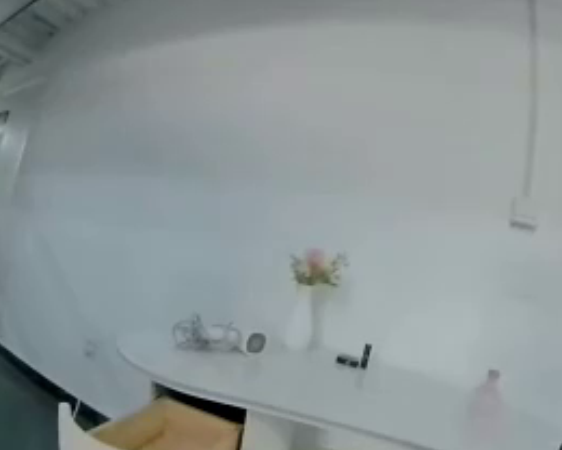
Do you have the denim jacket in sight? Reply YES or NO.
NO
Can you see the drawer? Reply YES or NO.
YES
how far away is the surface at (256,252) from the surface at (137,76)
(in centimetres) No need to be exact.
125
Compare the depth of the surface at (295,271) and the surface at (355,29); which is closer to the camera?
surface at (295,271)
